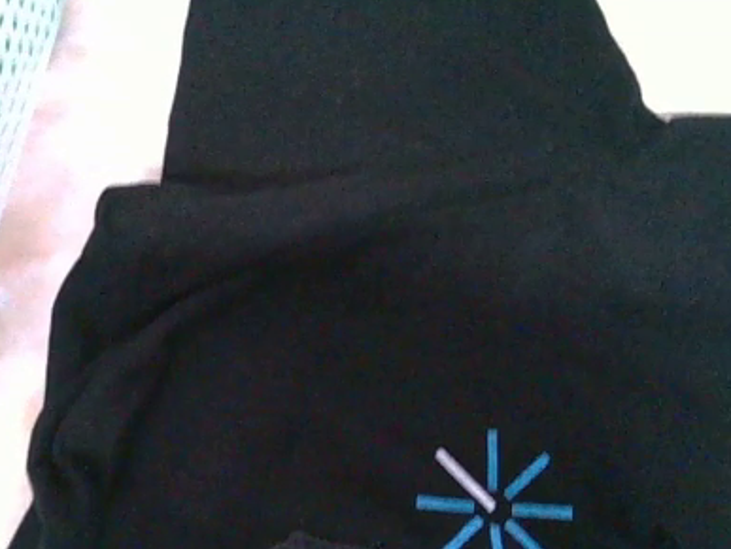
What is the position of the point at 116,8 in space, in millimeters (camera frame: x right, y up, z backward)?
(-121, 129, -360)

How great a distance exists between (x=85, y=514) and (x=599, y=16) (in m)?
0.301

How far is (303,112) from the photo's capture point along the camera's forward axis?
0.335 meters

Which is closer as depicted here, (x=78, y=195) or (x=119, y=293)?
(x=119, y=293)

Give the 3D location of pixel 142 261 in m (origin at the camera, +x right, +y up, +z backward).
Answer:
(-0.082, 0.005, -0.268)

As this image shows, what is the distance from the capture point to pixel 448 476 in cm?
26.7

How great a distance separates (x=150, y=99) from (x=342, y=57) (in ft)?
0.293

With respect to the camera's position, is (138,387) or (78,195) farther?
(78,195)

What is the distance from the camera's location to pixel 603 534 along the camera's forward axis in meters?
0.260

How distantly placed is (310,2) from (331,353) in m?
0.175

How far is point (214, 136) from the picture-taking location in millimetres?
327

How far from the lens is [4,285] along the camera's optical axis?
296 millimetres

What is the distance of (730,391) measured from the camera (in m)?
0.284

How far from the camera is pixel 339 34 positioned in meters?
0.352

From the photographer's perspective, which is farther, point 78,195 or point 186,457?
point 78,195

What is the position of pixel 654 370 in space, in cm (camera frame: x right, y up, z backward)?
(10.6, -3.6, -28.7)

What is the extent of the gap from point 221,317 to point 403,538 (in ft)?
0.350

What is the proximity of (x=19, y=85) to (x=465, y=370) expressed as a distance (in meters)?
0.211

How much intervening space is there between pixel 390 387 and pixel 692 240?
0.132m

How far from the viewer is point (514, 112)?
33.2 centimetres

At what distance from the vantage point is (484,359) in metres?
0.287
